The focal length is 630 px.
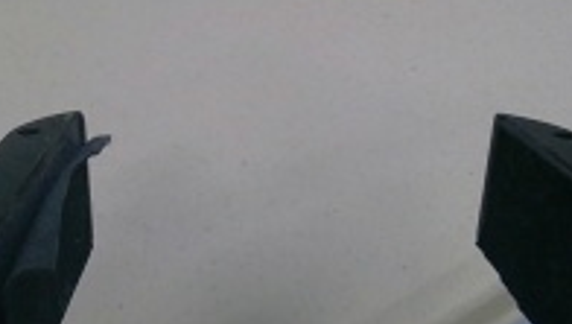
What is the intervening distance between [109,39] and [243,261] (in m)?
0.105

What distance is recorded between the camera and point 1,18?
24.2 cm

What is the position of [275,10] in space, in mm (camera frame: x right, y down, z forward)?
(-5, -61, 253)

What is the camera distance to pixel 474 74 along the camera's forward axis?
243 millimetres

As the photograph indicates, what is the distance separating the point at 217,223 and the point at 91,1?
0.110 meters

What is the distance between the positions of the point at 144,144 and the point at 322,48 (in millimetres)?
79

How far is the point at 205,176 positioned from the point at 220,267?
0.033 metres

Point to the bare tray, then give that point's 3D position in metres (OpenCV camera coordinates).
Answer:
(267, 24), at (-0.008, -0.055, 0.250)

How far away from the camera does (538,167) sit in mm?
95

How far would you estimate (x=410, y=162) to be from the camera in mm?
225

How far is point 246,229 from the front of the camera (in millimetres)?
211

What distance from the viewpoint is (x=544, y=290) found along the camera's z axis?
0.095 meters

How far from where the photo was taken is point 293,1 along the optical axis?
0.839 feet

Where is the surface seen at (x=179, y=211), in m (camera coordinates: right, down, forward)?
(-0.036, 0.016, 0.211)

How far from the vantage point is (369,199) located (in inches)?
8.61
